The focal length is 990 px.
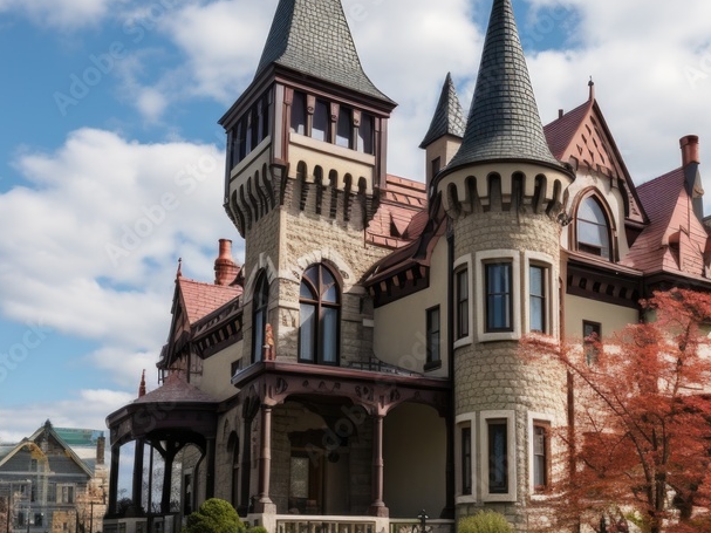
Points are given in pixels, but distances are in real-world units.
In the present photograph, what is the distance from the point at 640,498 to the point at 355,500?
11.3 m

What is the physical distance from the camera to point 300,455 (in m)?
27.9

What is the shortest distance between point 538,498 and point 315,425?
7.37 meters

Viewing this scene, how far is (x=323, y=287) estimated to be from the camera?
2832cm

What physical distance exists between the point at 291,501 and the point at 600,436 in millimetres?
11006

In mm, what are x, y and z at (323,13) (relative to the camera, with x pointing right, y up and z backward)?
(-971, 7799, -30522)

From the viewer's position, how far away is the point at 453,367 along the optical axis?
992 inches

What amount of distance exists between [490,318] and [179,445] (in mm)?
13618

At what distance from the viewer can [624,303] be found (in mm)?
27092

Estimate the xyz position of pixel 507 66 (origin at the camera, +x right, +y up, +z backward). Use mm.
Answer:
(3982, 5248, -25630)

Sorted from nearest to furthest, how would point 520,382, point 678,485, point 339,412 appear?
1. point 678,485
2. point 520,382
3. point 339,412

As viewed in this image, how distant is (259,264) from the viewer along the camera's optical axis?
28762 mm

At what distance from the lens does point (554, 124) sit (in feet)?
96.2

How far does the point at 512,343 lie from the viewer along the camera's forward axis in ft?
78.4

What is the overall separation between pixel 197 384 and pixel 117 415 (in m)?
5.74

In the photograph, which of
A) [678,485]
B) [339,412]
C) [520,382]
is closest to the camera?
[678,485]

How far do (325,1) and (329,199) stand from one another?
22.2 ft

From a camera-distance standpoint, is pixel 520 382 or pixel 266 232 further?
pixel 266 232

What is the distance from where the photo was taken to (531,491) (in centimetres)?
2315

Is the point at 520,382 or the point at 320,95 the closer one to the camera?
the point at 520,382

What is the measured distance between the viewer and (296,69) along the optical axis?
91.5 ft

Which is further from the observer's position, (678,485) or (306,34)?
(306,34)

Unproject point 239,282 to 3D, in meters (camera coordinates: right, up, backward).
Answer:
(-4.72, -0.66, -41.03)
